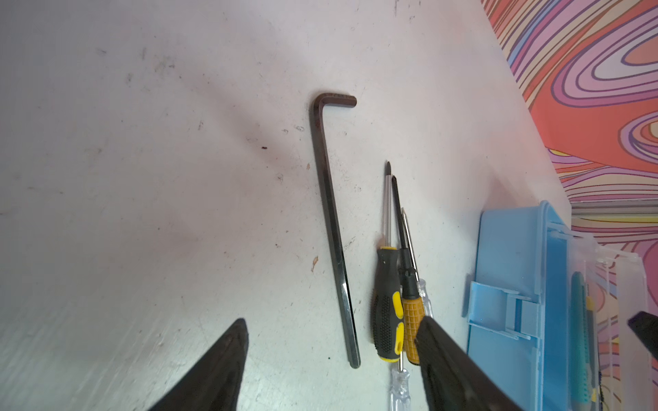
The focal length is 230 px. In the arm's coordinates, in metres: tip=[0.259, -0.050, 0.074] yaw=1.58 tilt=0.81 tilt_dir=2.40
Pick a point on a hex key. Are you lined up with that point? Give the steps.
Hex key: pixel (327, 99)
Going straight down, the gripper lands at: (267, 293)
Offset right in the picture ~ 0.042 m
Offset up in the picture ~ 0.133 m
Picture right, in the arm's axes = (cos(yaw), sin(yaw)) = (cos(1.58), sin(1.58)) = (-0.009, 1.000)
Picture up, in the arm's axes = (-sin(yaw), cos(yaw)) = (-1.000, -0.009)
Move = offset right * picture right + offset up * picture up = 0.042 * (-0.009, 1.000) + 0.133 * (-1.000, -0.009) = (-0.133, 0.041) m
Target = tip + move = (0.259, -0.050) + (-0.133, 0.041) = (0.126, -0.009) m
Distance to move = sqrt((-0.133)**2 + 0.041**2) = 0.139 m
Lined up (within 0.02 m)? 0.139 >= 0.02, so no
